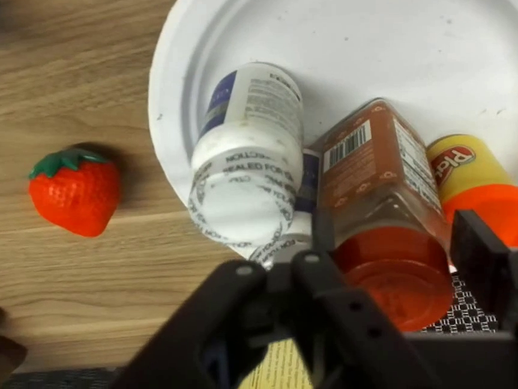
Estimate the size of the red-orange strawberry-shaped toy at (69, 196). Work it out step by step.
Real size ≈ 4.2 cm
Edges: (56, 224), (92, 152)
Size in the image = √((92 - 56)² + (224 - 152)²) = 80 px
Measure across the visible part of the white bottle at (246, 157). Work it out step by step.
Real size ≈ 4.3 cm
Edges: (196, 144), (302, 172)
Size in the image = √((302 - 196)² + (172 - 144)²) = 110 px
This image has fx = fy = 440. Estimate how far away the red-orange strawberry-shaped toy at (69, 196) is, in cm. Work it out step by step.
Depth = focal length × real size / size in the image = 440 × 4.2 / 80 = 23.1 cm
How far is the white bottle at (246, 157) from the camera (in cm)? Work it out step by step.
Depth = focal length × real size / size in the image = 440 × 4.3 / 110 = 17.2 cm
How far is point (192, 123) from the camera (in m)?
0.222
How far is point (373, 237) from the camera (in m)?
0.156
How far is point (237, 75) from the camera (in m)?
0.204
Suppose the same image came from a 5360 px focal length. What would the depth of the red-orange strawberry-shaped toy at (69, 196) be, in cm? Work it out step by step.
Depth = focal length × real size / size in the image = 5360 × 4.2 / 80 = 281.4 cm
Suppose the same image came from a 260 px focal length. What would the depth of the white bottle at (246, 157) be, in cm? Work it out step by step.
Depth = focal length × real size / size in the image = 260 × 4.3 / 110 = 10.2 cm
